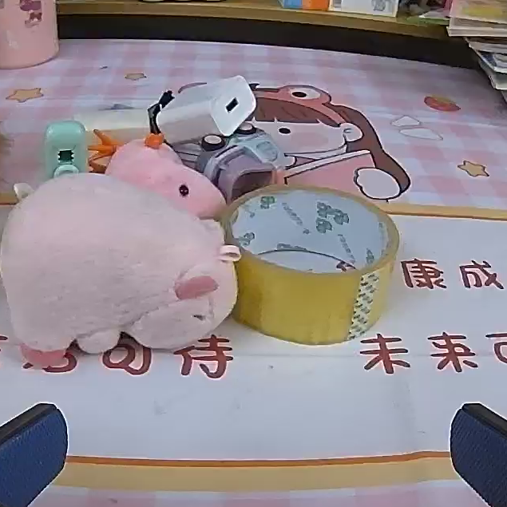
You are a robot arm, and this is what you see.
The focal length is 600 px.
Suppose you trimmed away the right half of the picture. Would most of the pink plush toy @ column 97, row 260 remain?
Answer: Yes
When rendering a z-buffer whose values increase with distance from the camera, which has the smaller value, the yellow tape roll or the pink plush toy?
Answer: The pink plush toy
If my eyes are on the pink plush toy and I'm where the camera is, should I glance right or left to spot the yellow tape roll?
Answer: Right
